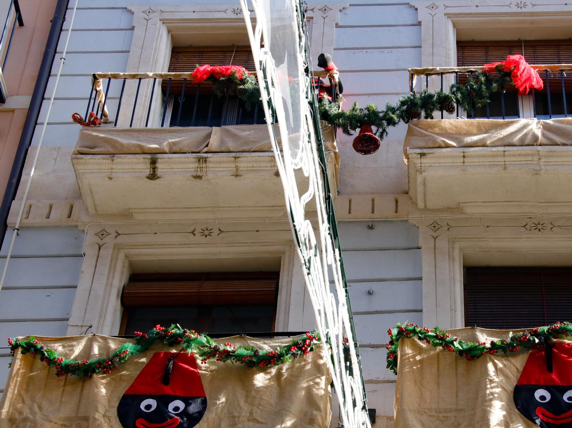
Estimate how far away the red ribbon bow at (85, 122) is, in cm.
1143.0
